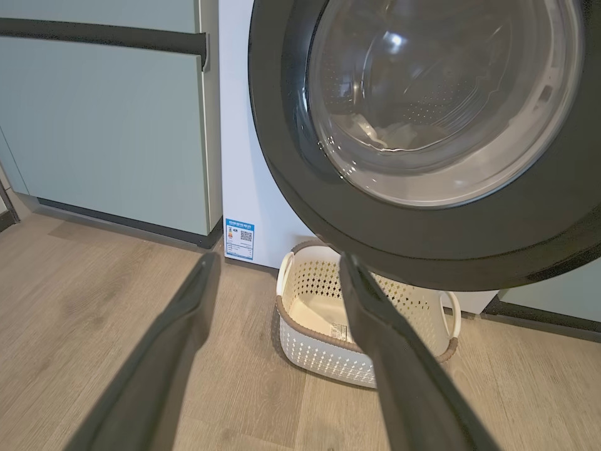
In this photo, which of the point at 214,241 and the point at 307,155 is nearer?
the point at 307,155

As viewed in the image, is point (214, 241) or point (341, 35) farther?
point (214, 241)

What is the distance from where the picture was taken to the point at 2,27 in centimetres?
50.1

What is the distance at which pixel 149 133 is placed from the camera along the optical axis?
57.9cm

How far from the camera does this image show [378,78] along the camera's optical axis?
1.542ft

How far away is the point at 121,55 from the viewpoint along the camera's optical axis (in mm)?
493

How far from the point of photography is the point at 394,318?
0.07m

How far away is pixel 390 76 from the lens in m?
0.46

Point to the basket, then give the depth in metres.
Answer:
[320, 357], 0.514 metres

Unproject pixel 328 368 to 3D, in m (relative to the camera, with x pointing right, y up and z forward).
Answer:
(0.048, -0.246, 0.534)

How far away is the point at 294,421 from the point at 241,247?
0.37 meters

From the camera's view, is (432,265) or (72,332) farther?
(72,332)

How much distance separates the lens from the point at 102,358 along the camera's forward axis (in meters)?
0.56

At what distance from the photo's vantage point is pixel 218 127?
0.58 metres

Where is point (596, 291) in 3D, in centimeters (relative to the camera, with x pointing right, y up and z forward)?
(57.9, -12.9, 61.2)

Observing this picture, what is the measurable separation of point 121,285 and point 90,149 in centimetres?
31.9

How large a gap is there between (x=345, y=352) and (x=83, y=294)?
599 millimetres

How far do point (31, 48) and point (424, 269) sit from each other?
78.7 centimetres
